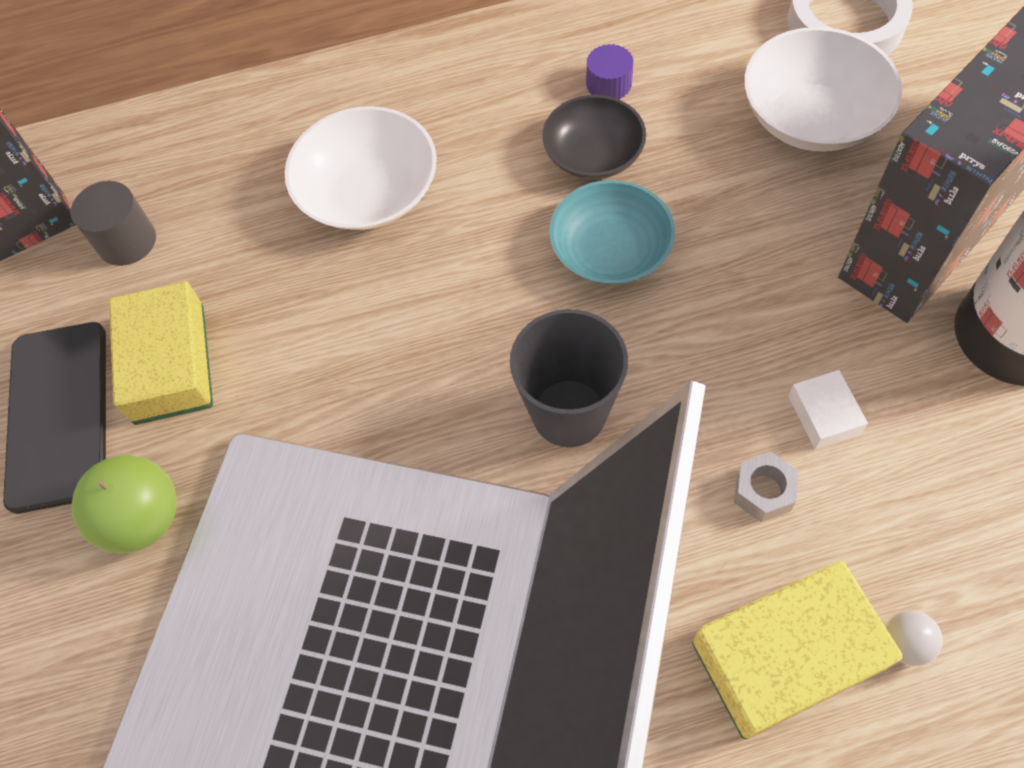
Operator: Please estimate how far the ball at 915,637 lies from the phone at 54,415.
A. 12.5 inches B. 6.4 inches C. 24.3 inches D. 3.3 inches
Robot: C
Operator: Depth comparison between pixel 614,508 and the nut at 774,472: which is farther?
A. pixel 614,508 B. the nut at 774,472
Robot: B
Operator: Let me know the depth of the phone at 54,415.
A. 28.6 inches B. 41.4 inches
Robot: A
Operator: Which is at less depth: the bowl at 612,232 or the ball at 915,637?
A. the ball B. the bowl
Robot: A
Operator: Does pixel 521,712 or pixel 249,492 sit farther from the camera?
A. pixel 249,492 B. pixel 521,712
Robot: A
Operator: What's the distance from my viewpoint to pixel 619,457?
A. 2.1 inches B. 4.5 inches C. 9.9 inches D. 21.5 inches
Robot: D
